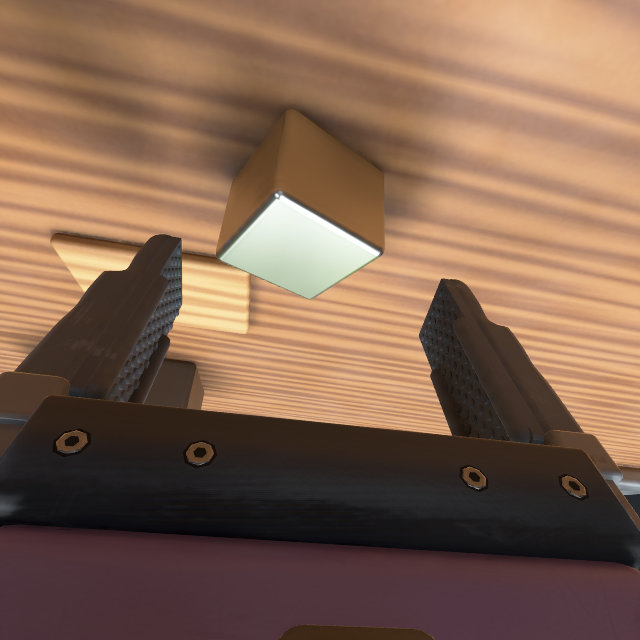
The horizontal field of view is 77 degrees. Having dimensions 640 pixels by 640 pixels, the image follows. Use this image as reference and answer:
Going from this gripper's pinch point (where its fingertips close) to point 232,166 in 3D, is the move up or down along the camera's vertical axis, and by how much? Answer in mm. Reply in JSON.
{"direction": "up", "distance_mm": 49}

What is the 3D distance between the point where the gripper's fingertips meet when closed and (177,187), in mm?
74

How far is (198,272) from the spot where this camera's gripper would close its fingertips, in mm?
86

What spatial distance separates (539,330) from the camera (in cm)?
25.9

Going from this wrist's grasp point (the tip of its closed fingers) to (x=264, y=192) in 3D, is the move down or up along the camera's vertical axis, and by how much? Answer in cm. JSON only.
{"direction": "up", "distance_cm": 2.7}

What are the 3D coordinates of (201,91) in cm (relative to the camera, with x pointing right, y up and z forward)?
(-3.9, 7.5, 13.1)

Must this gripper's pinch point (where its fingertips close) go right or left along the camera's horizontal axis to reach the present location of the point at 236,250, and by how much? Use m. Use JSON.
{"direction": "left", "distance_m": 0.025}

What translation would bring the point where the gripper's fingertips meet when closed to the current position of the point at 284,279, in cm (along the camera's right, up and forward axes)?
(-1.0, 0.4, 0.0)

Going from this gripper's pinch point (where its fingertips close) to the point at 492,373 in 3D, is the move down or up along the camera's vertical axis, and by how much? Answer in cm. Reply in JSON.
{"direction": "down", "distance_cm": 2.6}

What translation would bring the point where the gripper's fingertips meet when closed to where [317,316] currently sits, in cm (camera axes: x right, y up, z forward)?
(0.2, -0.9, 11.0)

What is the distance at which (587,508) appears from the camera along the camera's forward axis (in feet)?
0.209

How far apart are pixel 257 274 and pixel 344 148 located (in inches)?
2.16

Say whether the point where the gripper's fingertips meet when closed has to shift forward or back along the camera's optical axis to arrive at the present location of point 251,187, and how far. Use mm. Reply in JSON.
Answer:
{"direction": "back", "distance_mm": 19}

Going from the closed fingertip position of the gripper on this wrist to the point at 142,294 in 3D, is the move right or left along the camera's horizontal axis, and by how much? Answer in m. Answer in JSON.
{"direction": "left", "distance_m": 0.044}

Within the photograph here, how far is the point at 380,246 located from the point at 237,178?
6.4 cm

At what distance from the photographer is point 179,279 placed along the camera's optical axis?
143 millimetres

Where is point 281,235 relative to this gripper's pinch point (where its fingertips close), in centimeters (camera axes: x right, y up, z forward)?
(-0.9, 1.6, -2.3)

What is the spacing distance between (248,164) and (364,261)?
0.057 meters

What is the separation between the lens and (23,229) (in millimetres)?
203

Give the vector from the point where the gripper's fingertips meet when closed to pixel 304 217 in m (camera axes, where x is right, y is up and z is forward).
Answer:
(-0.001, 0.020, -0.031)
